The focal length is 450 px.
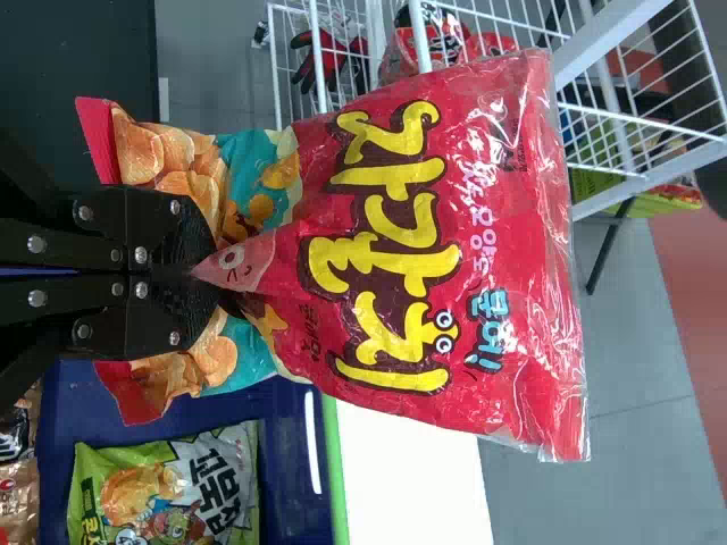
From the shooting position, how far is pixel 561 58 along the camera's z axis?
26.4cm

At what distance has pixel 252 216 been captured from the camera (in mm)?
192

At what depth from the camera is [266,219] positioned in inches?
7.41

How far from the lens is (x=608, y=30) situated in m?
0.237

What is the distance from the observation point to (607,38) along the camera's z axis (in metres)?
0.242
